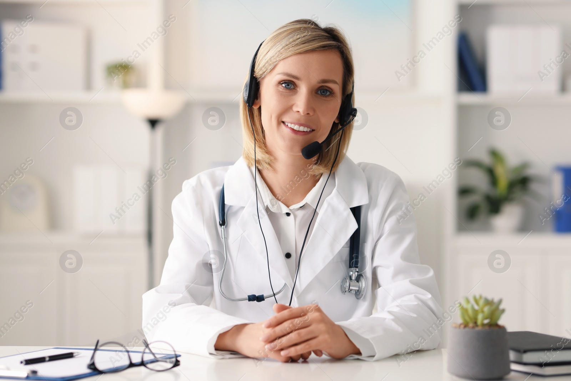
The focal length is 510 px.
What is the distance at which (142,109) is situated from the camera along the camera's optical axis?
8.64ft

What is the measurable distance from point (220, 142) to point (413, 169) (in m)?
1.11

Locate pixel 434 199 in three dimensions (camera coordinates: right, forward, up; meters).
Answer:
(0.80, 2.76, -0.05)

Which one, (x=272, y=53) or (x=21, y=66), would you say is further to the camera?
(x=21, y=66)

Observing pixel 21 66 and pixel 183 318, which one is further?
pixel 21 66

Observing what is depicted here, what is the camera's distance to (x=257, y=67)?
5.24ft

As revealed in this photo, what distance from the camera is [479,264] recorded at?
2.64m

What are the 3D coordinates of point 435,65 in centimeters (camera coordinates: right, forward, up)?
(81, 277, 68)

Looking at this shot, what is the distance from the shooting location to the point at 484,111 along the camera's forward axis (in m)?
2.88

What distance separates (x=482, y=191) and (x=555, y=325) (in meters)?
0.79

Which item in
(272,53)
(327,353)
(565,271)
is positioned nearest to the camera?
(327,353)

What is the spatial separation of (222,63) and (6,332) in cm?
189

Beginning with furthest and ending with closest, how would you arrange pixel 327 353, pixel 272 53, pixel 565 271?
pixel 565 271, pixel 272 53, pixel 327 353

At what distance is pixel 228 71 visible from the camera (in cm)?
290

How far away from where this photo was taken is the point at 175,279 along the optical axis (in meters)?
1.45

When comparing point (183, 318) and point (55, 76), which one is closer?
point (183, 318)

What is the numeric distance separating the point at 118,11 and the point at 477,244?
2.37m

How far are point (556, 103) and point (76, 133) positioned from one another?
2.70 meters

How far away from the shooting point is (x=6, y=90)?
110 inches

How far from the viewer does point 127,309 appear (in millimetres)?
2746

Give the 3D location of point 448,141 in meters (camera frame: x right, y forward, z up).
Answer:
(0.85, 2.69, 0.26)

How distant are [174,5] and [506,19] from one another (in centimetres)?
186

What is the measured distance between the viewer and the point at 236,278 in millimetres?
1542
